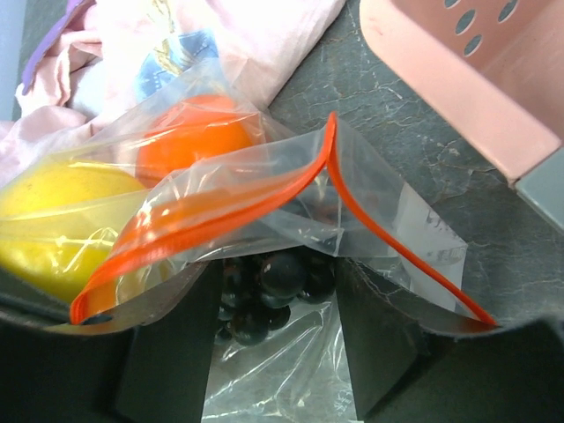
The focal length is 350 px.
[request] Suppose the orange near (194, 131) gets packed so it sits right over the yellow fruit near (61, 220). In the photo, does the orange near (194, 131) move right or left?
[reply] left
[request] If the two objects were slid sideways until they lined up along the camera's line of sight, which would block the other from view, the orange near (194, 131) or the orange-red zip strip near (202, 220)?
[reply] the orange-red zip strip
[request] Suppose the picture is shown in a mirror. Does the orange near (194, 131) then appear on the left?
[reply] no
[request] In a swap of the orange-red zip strip near (202, 220) and the yellow fruit near (61, 220), is the yellow fruit near (61, 220)'s trip across the image toward the right or left?
[reply] right
[request] Switching sharp focus from the orange-red zip strip near (202, 220) to the orange near (194, 131), should the focus distance move farther or nearer?
[reply] farther
